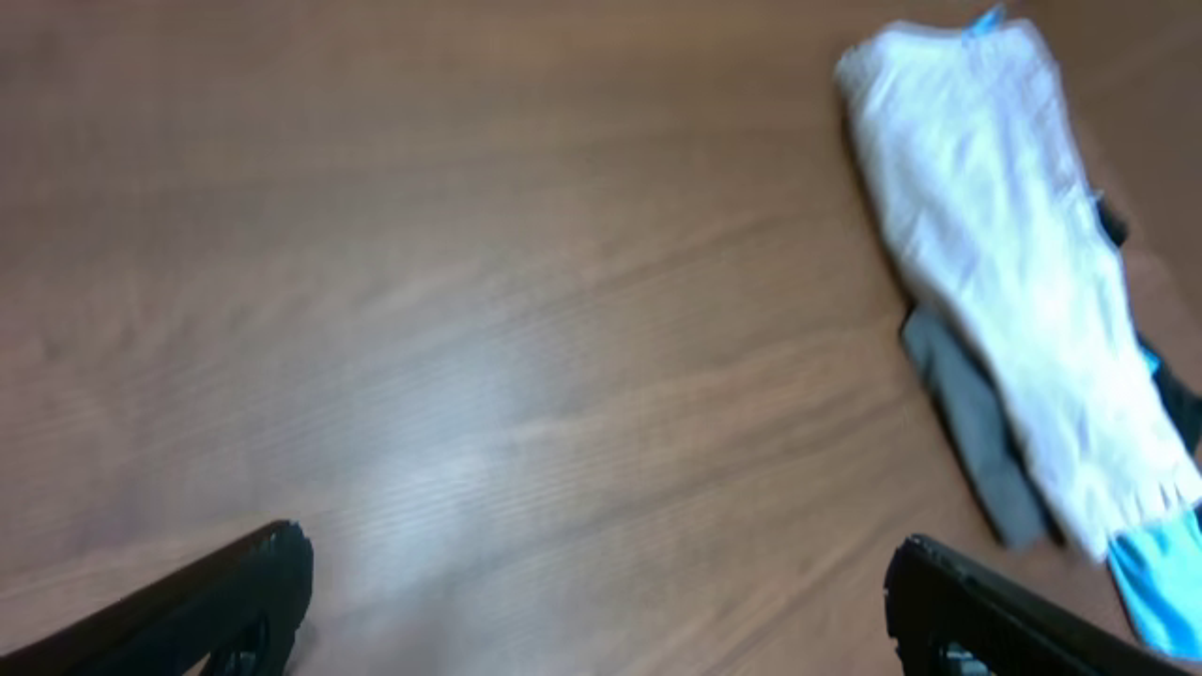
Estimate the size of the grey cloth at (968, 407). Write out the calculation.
True size ≈ 23.3 cm
Opposite edges: (920, 306), (1032, 542)
Apparent size = sqrt((1032 - 920)^2 + (542 - 306)^2) = 261 px
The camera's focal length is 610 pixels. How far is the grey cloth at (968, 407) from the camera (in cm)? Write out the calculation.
Distance = focal length * true size / apparent size = 610 * 23.3 / 261 = 54.5 cm
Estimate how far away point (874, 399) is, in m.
0.540
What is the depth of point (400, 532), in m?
0.369
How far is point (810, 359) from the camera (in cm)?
52.8
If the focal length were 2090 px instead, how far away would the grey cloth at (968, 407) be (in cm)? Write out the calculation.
Distance = focal length * true size / apparent size = 2090 * 23.3 / 261 = 186.6 cm
